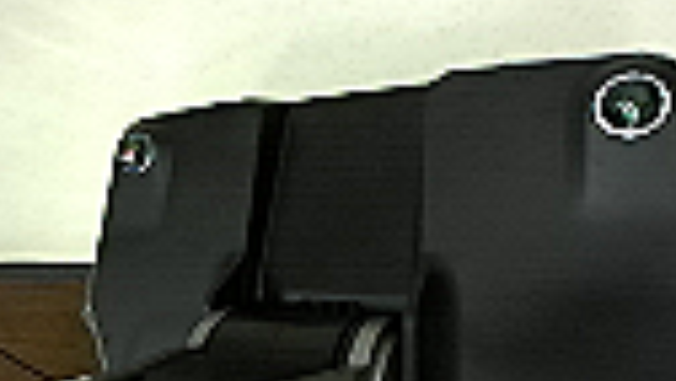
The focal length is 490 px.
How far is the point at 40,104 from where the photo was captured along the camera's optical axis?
1169mm

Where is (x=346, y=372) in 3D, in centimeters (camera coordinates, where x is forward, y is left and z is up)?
(33.0, -0.6, -12.6)

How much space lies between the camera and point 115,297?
23.23 inches

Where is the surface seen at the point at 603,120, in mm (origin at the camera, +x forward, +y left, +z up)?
(395, -220, 58)

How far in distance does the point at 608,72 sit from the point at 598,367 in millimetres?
243

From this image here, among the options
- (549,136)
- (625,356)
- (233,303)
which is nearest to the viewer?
(625,356)

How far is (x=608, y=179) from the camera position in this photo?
0.390 meters

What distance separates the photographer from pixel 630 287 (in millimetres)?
369

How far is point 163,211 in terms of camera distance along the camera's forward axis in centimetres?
58.7

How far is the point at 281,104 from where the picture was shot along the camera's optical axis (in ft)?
1.938

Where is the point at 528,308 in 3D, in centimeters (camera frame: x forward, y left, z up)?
(39.0, -15.7, -9.8)

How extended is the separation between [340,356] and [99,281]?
0.390 metres

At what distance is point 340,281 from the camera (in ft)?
1.614

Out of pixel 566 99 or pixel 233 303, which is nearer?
pixel 566 99

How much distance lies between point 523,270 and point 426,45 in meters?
0.490

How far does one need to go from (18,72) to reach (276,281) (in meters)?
1.063

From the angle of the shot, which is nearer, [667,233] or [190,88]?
[667,233]

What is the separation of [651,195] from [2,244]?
51.13 inches

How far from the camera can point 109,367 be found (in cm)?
55.9

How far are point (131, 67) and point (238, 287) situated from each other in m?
0.728

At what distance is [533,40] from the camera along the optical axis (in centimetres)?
71.8

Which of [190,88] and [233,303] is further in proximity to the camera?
[190,88]

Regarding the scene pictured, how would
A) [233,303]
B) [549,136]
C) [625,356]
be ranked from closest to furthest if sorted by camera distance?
[625,356] → [549,136] → [233,303]
